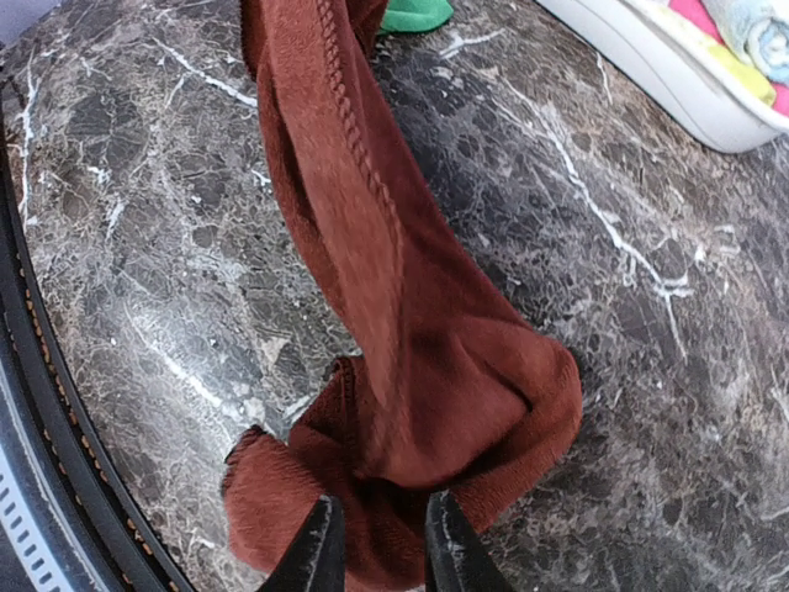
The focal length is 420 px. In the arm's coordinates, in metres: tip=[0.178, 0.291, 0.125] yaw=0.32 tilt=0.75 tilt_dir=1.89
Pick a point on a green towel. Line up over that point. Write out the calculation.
Green towel: at (407, 15)
Going straight down, the gripper lands at: (384, 479)
Gap right in the image ≈ 0.018 m
Gap up in the image ≈ 0.312 m
Image right, in the arm's axes = (cos(yaw), sin(yaw)) = (cos(0.32), sin(0.32)) = (0.949, 0.315)
Image up, in the arm's axes = (-sin(yaw), cos(yaw)) = (-0.315, 0.949)
Move = gap right * image right + gap up * image up = 0.018 * (0.949, 0.315) + 0.312 * (-0.315, 0.949) = (-0.081, 0.302) m
Goal = tip + move = (0.178, 0.291) + (-0.081, 0.302) = (0.097, 0.593) m
Length of the move = sqrt((-0.081)^2 + 0.302^2) = 0.313 m
Lined up before the move (within 0.02 m)? 0.313 >= 0.02, so no
